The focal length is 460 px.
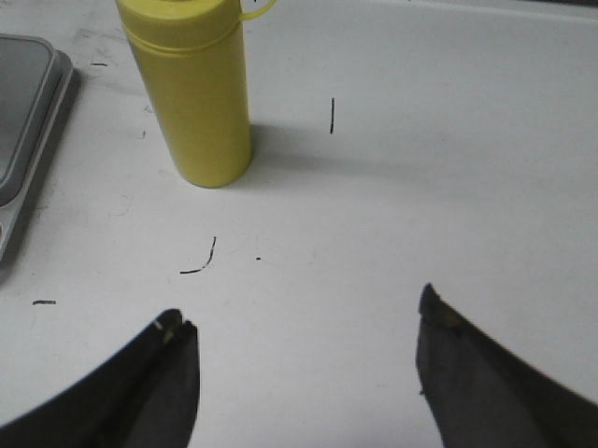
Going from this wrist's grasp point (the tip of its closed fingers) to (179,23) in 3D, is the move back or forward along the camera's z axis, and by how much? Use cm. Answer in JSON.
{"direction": "forward", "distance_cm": 10.2}

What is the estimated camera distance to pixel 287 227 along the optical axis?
0.349 m

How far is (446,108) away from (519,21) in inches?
5.62

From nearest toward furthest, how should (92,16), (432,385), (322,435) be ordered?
(432,385) → (322,435) → (92,16)

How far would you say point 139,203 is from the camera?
0.351 m

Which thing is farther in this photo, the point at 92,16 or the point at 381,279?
the point at 92,16

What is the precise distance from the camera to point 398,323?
322 millimetres

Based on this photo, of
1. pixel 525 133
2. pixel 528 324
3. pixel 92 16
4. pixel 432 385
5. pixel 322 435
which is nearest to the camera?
pixel 432 385

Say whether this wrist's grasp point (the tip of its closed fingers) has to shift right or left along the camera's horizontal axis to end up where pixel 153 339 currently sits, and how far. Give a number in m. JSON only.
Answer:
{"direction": "left", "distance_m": 0.032}

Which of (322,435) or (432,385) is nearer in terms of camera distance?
(432,385)

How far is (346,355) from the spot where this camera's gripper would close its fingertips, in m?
0.206

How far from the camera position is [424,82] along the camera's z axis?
1.376 feet

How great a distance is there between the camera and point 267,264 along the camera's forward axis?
336mm

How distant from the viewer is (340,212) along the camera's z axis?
14.07 inches

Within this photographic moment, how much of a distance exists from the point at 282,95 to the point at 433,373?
0.335 meters

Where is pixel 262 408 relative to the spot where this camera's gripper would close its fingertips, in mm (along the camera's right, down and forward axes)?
(-25, 92, 177)

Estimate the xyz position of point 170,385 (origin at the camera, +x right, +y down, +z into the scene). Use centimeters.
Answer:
(-2.6, 3.6, 9.6)

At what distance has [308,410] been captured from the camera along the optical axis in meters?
0.294

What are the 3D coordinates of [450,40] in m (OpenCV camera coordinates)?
(0.148, -0.166, 0.444)

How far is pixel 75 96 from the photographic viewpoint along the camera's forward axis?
39.1 cm

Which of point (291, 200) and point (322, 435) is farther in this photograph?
point (291, 200)

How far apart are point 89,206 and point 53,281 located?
0.060 meters

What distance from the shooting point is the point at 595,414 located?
0.221ft

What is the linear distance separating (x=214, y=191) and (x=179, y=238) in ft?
0.150

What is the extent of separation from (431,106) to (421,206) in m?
0.101

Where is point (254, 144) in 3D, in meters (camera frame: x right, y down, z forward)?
(-0.035, -0.057, 0.380)

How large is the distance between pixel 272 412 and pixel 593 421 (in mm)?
253
